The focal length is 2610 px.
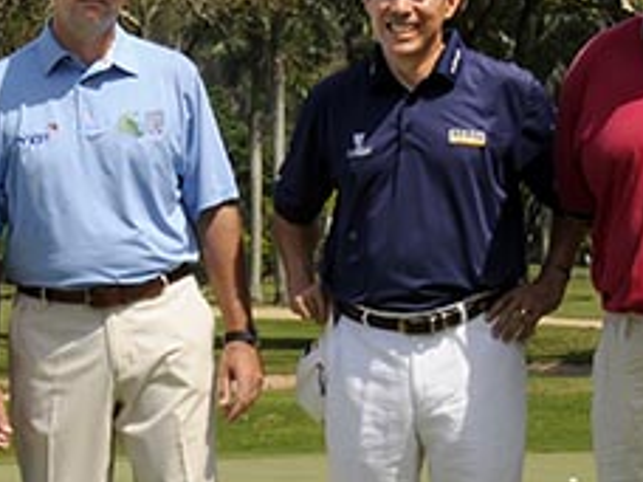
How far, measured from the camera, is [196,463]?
665cm

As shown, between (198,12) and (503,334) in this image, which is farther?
(198,12)

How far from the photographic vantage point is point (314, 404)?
685 centimetres

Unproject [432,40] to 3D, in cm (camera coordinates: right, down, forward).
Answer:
(28, -50, 654)

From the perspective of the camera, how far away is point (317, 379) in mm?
6791

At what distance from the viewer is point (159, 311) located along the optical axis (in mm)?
6581

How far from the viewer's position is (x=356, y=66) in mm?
6794

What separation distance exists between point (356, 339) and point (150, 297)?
528 millimetres

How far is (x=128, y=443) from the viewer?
22.0 feet

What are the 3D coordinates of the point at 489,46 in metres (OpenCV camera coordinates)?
(3.11, -3.62, 49.16)

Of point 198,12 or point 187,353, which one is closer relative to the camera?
point 187,353

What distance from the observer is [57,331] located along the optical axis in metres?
6.57

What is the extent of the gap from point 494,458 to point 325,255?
0.69m

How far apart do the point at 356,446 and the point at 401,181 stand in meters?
0.68

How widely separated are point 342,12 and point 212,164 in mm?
44030

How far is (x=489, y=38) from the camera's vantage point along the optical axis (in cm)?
4849

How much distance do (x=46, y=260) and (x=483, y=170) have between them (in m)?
1.11

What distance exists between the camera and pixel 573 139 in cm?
657

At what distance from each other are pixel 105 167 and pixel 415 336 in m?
0.88

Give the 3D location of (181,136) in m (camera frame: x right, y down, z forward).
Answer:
(-0.35, -0.26, 6.63)

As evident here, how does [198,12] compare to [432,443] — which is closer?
[432,443]
